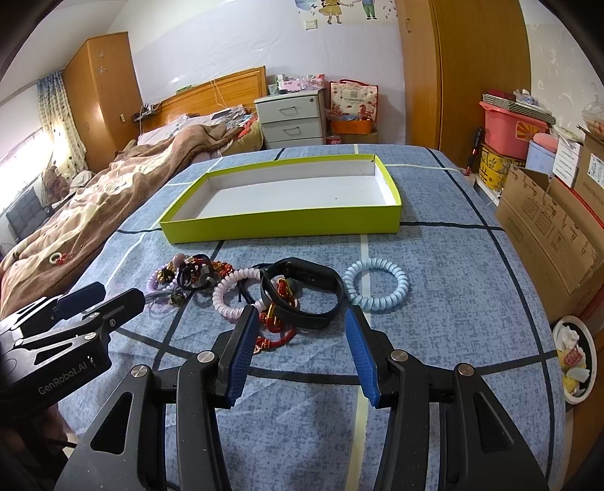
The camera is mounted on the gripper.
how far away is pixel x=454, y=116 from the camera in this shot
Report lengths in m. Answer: ~0.739 metres
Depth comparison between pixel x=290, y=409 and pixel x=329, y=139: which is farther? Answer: Pixel x=329, y=139
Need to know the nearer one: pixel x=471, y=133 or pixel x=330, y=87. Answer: Pixel x=471, y=133
